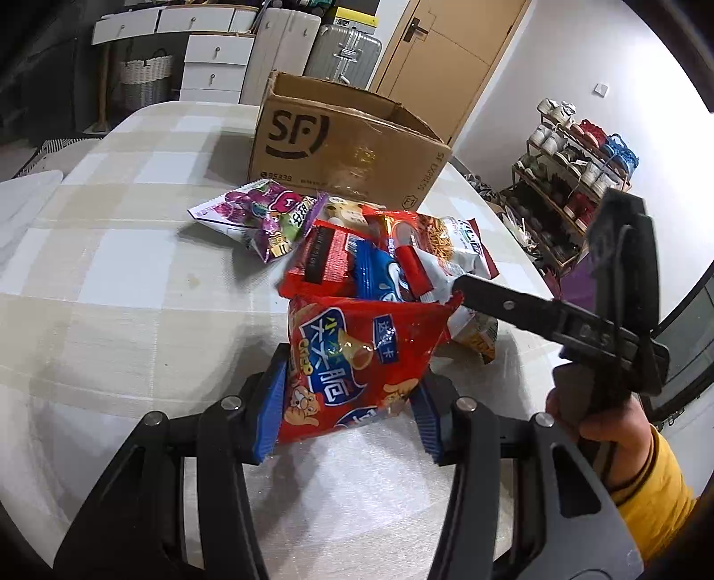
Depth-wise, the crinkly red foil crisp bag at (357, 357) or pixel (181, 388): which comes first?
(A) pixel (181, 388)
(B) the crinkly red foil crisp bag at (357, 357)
B

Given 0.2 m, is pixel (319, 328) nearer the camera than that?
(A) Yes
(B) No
A

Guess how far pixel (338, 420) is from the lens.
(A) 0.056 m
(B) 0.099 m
B

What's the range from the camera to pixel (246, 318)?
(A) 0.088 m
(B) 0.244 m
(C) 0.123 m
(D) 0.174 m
D

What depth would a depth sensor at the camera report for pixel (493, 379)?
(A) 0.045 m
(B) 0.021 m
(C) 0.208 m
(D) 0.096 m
C

